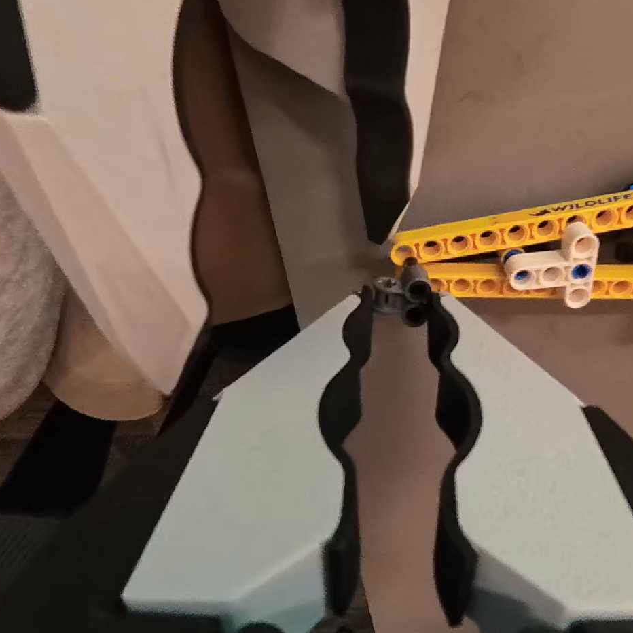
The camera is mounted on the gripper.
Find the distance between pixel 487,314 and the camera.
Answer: about 0.205m
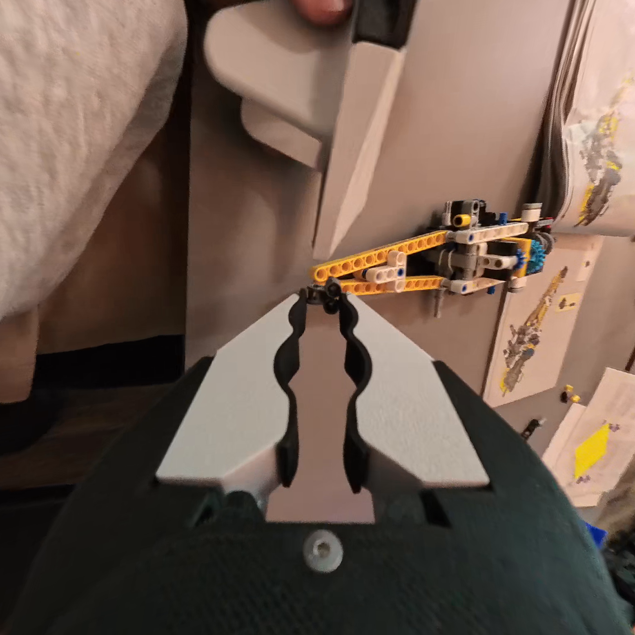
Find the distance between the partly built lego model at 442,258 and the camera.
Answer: about 0.221m
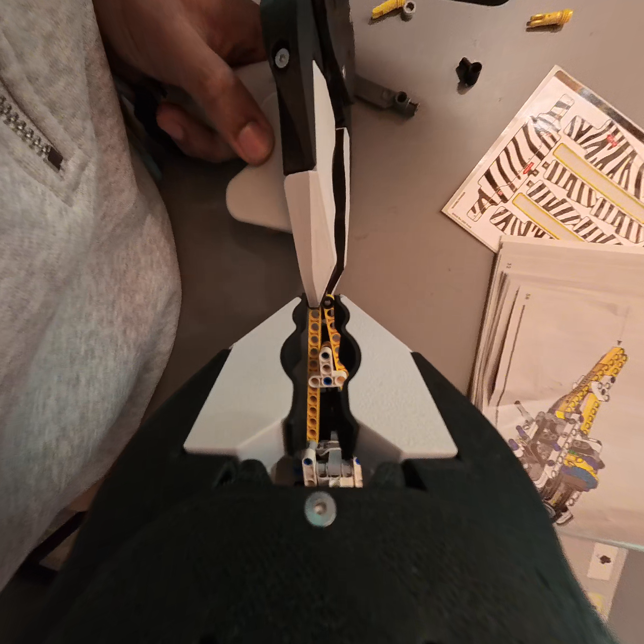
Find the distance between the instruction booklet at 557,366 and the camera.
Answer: about 0.181m
